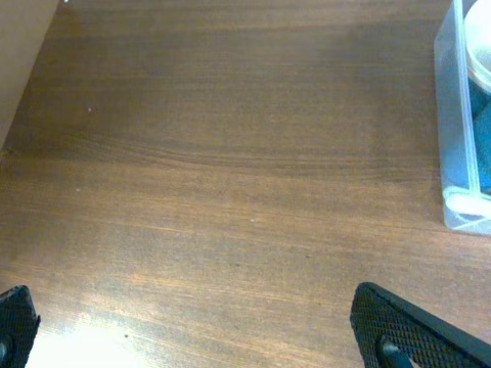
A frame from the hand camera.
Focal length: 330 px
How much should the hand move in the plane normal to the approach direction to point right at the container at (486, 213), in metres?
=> 0.278 metres right, 0.091 metres down
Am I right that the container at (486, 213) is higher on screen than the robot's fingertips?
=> yes
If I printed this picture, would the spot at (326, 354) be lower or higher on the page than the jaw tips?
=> lower
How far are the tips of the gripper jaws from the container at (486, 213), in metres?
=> 0.355 metres
